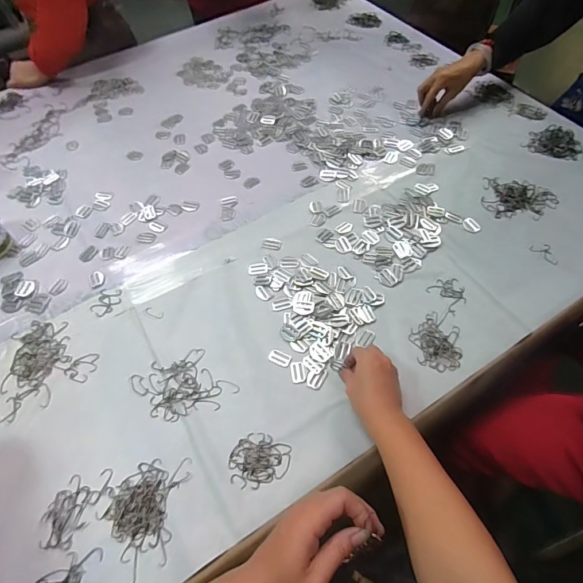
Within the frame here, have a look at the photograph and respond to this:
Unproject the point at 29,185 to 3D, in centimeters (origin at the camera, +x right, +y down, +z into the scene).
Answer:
(-54.4, -21.6, 86.6)

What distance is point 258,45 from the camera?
113.3cm

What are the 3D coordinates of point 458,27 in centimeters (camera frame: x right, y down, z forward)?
(54.5, -84.4, 124.8)

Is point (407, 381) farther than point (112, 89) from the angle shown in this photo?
No

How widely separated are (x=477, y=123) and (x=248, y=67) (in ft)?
2.011

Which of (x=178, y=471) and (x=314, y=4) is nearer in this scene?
(x=178, y=471)

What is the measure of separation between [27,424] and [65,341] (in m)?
0.131

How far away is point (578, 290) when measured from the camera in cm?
55.9

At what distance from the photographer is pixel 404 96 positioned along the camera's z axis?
91.8cm

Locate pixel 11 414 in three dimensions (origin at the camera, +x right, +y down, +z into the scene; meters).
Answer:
(-0.395, 0.178, 0.562)

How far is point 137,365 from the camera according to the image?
578 mm

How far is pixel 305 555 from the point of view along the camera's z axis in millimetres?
283

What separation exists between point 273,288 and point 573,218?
0.548 meters

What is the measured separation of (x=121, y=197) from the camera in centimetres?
81.3

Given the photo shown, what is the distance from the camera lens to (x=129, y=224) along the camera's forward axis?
0.762 m

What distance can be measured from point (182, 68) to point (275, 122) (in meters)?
0.376

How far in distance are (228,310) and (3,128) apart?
2.715ft

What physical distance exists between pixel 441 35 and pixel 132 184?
1.146 meters

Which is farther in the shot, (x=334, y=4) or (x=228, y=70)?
(x=334, y=4)

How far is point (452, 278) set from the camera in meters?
0.605

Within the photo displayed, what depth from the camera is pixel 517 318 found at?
54.5cm

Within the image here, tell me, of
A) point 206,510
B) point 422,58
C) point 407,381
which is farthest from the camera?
point 422,58

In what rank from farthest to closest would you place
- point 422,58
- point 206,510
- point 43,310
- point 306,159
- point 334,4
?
point 334,4 → point 422,58 → point 306,159 → point 43,310 → point 206,510
